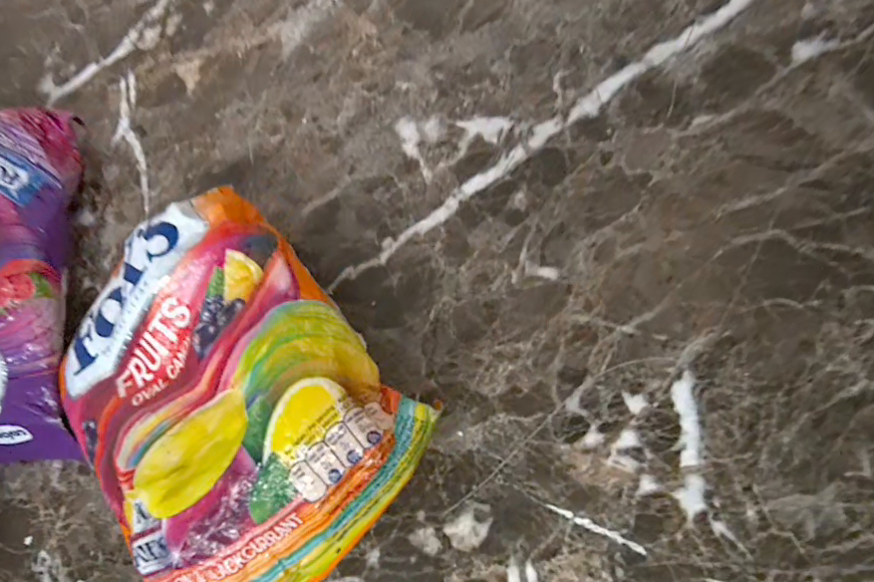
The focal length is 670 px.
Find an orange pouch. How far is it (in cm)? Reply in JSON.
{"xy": [253, 446], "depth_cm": 20.4}
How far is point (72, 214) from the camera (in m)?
0.32
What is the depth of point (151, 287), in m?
0.23
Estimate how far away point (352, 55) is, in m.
0.27
